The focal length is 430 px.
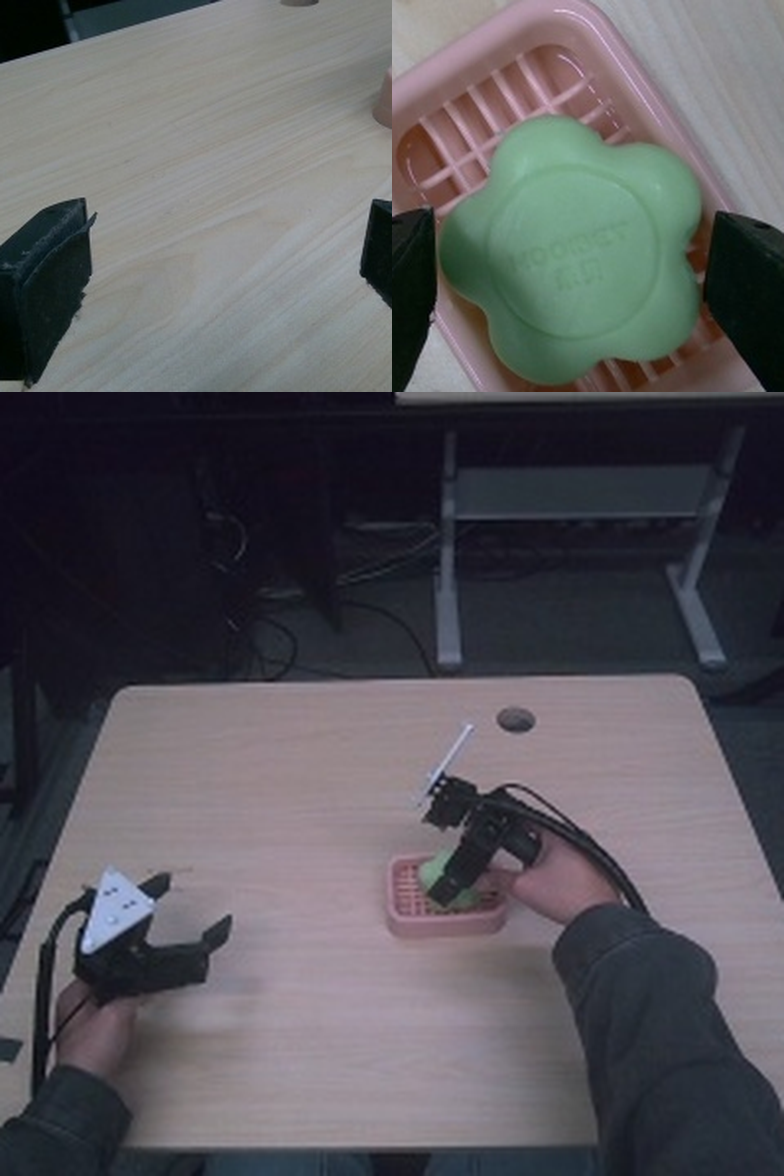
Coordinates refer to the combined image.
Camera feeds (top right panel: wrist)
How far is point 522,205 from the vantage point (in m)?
0.10

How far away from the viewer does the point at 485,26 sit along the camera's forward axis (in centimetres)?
11.7

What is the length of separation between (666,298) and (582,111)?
63mm

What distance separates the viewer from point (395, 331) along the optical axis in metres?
0.07

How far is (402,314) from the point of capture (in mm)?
72

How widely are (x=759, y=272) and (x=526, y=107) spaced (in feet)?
0.27

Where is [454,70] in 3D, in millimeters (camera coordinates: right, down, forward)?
(-38, -35, 117)

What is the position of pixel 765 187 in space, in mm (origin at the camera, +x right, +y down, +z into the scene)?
(59, -3, 153)

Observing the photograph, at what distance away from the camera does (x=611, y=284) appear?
0.10 metres

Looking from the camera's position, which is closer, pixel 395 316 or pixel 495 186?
pixel 395 316

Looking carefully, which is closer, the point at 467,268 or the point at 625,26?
the point at 467,268

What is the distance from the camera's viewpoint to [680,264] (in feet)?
0.33

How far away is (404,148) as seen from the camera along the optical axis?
12.7 cm

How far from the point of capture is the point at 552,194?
0.10m

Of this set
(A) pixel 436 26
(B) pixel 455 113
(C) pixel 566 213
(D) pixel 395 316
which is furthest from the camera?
(A) pixel 436 26

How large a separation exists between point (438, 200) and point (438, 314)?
0.04 meters

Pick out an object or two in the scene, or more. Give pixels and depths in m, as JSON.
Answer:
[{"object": "pink slatted plastic soap dish", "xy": [398, 134], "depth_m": 0.119}, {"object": "pale green flower-shaped soap bar", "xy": [576, 245], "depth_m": 0.097}]

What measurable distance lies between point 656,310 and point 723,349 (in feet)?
0.13
